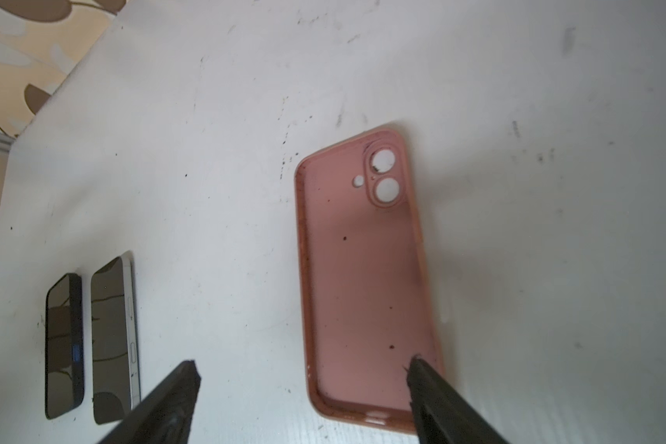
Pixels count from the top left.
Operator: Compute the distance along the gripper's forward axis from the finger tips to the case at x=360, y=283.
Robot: 63 mm
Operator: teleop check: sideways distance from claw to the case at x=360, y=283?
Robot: 36 mm right
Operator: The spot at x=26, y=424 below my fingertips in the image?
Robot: yes
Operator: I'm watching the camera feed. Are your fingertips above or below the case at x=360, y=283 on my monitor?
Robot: below
